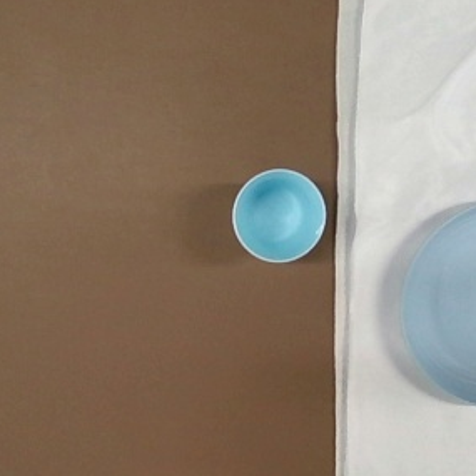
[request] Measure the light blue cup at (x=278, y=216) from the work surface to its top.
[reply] 3.4 cm
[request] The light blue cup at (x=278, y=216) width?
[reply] 8.2 cm
